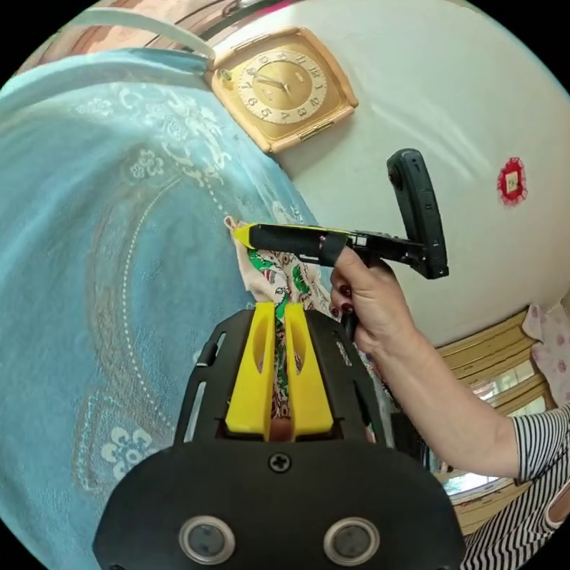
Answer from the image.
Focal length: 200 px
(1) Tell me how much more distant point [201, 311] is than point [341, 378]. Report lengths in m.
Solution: About 0.113 m.
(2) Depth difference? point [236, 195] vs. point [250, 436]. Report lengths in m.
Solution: 0.287 m.
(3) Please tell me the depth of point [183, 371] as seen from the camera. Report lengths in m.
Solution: 0.142 m, roughly.
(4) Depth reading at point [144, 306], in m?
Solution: Maybe 0.134 m.
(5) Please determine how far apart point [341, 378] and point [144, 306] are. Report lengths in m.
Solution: 0.149 m or so.
